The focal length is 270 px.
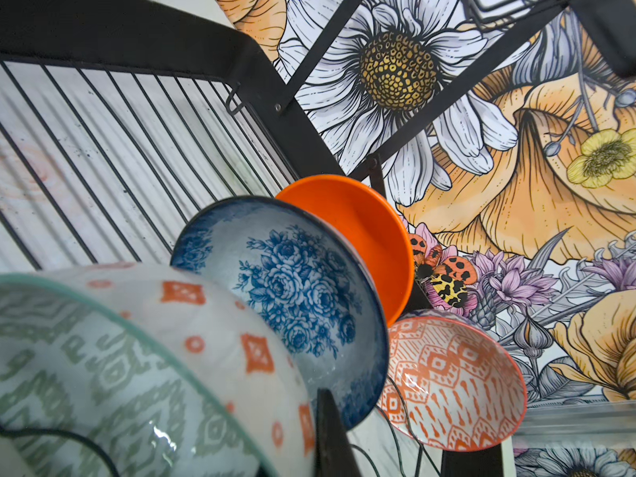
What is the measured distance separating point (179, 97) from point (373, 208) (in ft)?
0.683

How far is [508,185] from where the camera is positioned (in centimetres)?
36.3

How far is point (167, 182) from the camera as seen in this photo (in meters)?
0.199

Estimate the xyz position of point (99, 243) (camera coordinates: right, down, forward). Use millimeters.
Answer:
(-128, 3, 151)

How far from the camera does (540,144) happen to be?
33.5 cm

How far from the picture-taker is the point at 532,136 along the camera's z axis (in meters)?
0.335

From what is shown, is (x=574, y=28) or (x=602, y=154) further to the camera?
(x=602, y=154)

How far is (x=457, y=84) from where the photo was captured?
0.194m

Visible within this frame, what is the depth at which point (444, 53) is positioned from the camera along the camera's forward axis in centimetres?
34.0

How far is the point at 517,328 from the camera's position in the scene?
0.429 metres

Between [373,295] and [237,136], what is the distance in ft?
0.751

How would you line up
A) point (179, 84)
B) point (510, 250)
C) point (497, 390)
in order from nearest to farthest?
point (497, 390), point (179, 84), point (510, 250)

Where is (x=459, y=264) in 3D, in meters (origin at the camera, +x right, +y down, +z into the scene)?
(0.222, 0.040, 0.429)

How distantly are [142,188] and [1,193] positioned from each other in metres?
0.066

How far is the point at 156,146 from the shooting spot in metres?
0.207

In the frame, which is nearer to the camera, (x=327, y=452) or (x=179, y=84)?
(x=327, y=452)

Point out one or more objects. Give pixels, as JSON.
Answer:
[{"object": "grey-green bowl", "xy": [98, 372]}]

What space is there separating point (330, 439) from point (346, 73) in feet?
1.386
